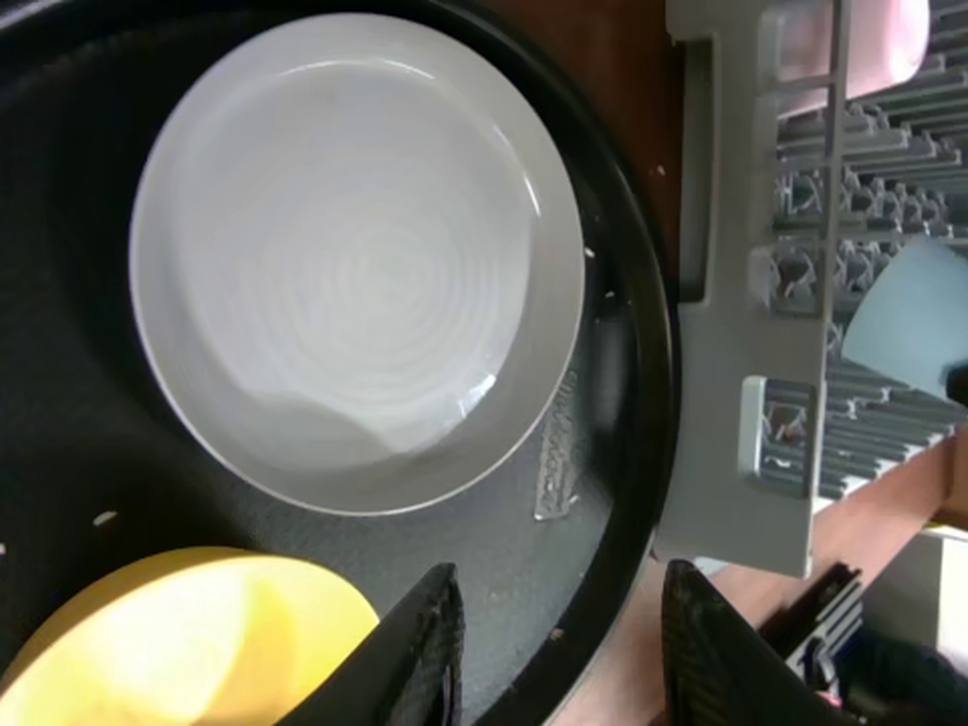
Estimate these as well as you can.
**Question:** How far to go forward till I'm level with the round black tray at (x=57, y=444)?
[A] 3.9 in
[B] 2.1 in
[C] 6.9 in
**Answer:** A

**Question:** Where is the round black tray at (x=57, y=444) left-right relative to the gripper fingers, and how far?
[A] left: 6.2 in
[B] right: 6.2 in
**Answer:** A

